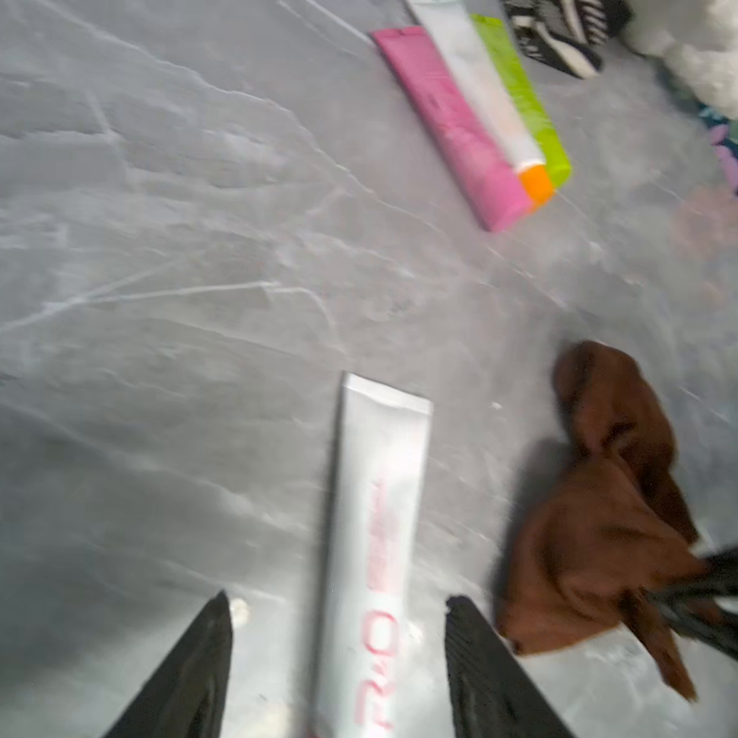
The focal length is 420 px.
Input: To shove the brown cloth at 602,542 toward the middle of the image, which side of it do you press on, right or left?
Output: right
Input: To centre the brown cloth at 602,542 in the photo, should the brown cloth at 602,542 be slid left or right, as seen from the camera?
Output: left
